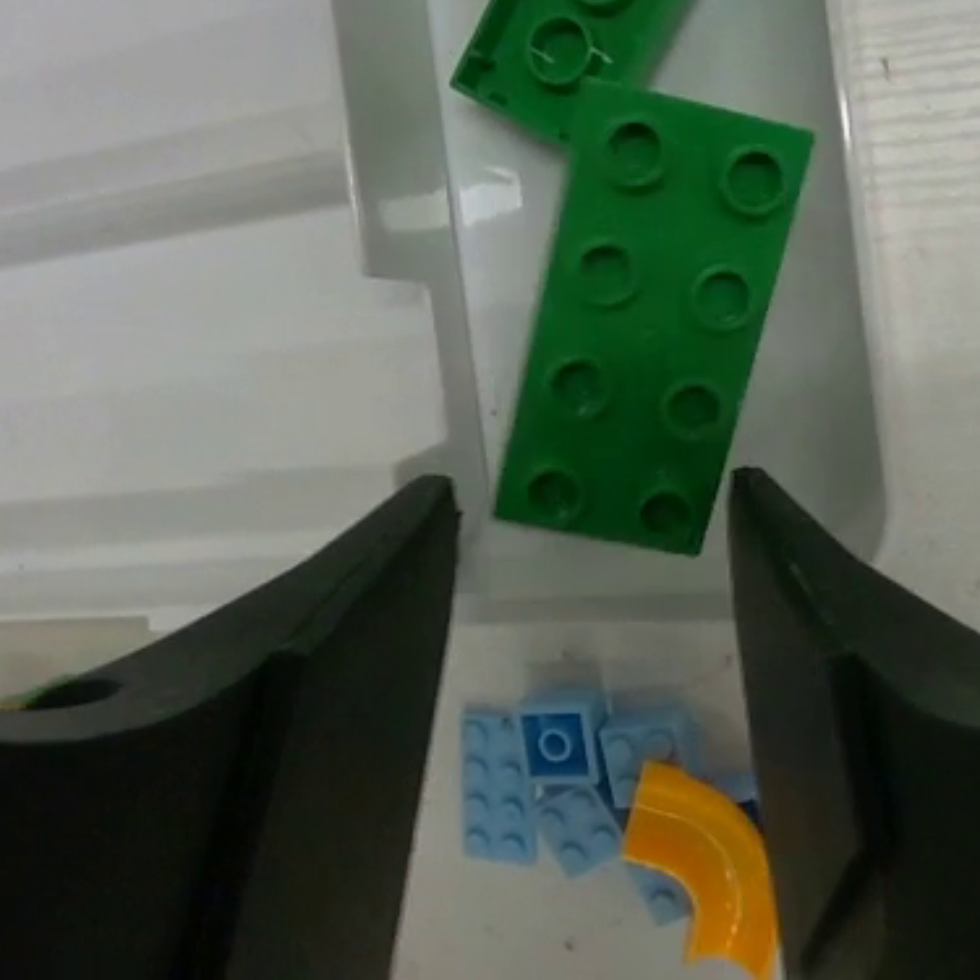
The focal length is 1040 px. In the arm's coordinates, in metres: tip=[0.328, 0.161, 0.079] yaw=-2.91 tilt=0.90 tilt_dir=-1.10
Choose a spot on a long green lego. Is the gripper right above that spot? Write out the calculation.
Long green lego: pixel (683, 189)
Spot straight below the gripper: (593, 492)
Error right in the picture ~ 0.014 m
Error up in the picture ~ 0.043 m
Picture right, in the arm's axes = (cos(yaw), sin(yaw)) = (cos(-2.91), sin(-2.91)) = (-0.973, -0.230)
Picture up, in the arm's axes = (-sin(yaw), cos(yaw)) = (0.230, -0.973)
Move = error right * picture right + error up * picture up = 0.014 * (-0.973, -0.230) + 0.043 * (0.230, -0.973) = (-0.004, -0.045) m
Target = tip + move = (0.328, 0.161) + (-0.004, -0.045) = (0.324, 0.116) m
Distance to move = sqrt((-0.004)**2 + (-0.045)**2) = 0.045 m
Lined up (within 0.02 m)? 0.045 >= 0.02, so no
